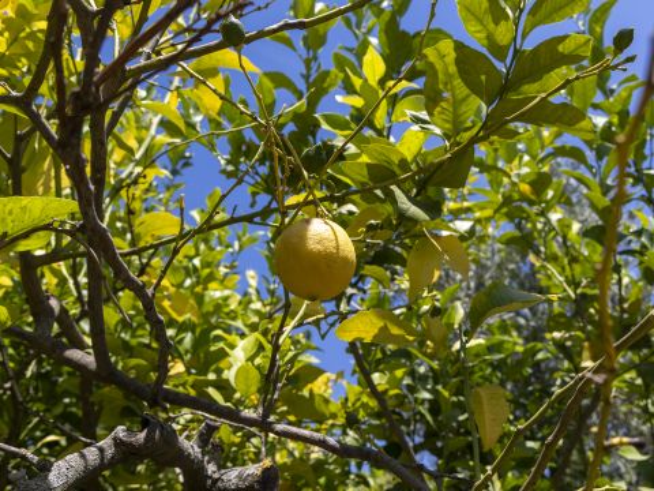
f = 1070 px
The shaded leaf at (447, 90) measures four centimetres across.
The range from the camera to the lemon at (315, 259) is eighty-four centimetres.
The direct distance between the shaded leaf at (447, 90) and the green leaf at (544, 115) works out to ten centimetres.
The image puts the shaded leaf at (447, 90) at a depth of one hundred two centimetres.
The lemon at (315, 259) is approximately seven centimetres in width.
